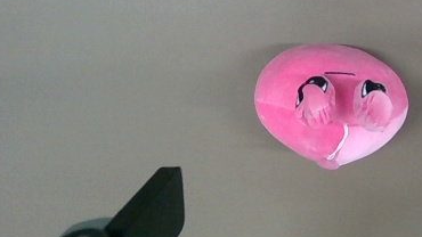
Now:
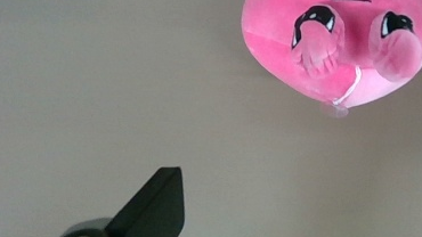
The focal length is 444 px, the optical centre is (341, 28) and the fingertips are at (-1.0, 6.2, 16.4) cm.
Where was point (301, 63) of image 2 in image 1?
[303, 118]
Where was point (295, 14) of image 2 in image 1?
[298, 84]
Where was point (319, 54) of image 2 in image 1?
[316, 107]
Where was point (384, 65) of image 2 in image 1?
[365, 118]
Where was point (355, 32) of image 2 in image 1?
[342, 96]
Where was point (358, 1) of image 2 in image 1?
[345, 75]
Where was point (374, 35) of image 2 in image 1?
[357, 97]
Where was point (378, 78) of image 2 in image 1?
[361, 132]
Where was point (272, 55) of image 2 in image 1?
[278, 119]
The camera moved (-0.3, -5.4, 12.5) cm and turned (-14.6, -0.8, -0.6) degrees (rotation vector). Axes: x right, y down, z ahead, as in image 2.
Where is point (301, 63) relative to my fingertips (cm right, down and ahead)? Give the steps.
Match in image 1: (303, 118)
Lens distortion: small
With the camera's turn undone = (303, 118) rotated by (14.6, 0.8, 0.6) degrees = (310, 3)
Disparity in y = 3 - 63 = -60 px
Pixels from centre = 3 - 28 = -25 px
Depth = (focal length · move down - pixels from centre · move ahead) / disparity = (444 · (-5.4) - (-25) · 12.5) / (-60) = (-2397.6 - (-312.5)) / (-60) = -2085.1 / (-60) = 34.8 cm
Right of the camera = (x - centre x) · depth / focal length = (301 - 341) · 34.8 / 444 = -3.1 cm
Down from the camera = (y - centre y) · depth / focal length = (63 - 28) · 34.8 / 444 = 2.7 cm
Offset = (right, down, depth) - fingertips = (-3.1, 2.7, 34.8) - (-1.0, 6.2, 16.4) = (-2.1, -3.5, 18.4) cm
If I closed now, would that point be between the fingertips? no
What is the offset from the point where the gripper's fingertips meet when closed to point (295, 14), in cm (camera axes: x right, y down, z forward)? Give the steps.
Match in image 1: (298, 84)
Lens distortion: small
With the camera's turn undone = (298, 84) rotated by (14.6, 0.8, 0.6) degrees = (304, -30)
Disparity in y = -30 - 14 = -44 px
Pixels from centre = -30 - 28 = -58 px
Depth = (focal length · move down - pixels from centre · move ahead) / disparity = (444 · (-5.4) - (-58) · 12.5) / (-44) = (-2397.6 - (-725)) / (-44) = -1672.6 / (-44) = 38.0 cm
Right of the camera = (x - centre x) · depth / focal length = (295 - 341) · 38.0 / 444 = -3.9 cm
Down from the camera = (y - centre y) · depth / focal length = (14 - 28) · 38.0 / 444 = -1.2 cm
Offset = (right, down, depth) - fingertips = (-3.9, -1.2, 38.0) - (-1.0, 6.2, 16.4) = (-2.9, -7.4, 21.6) cm
If I closed now, would that point be between the fingertips? no
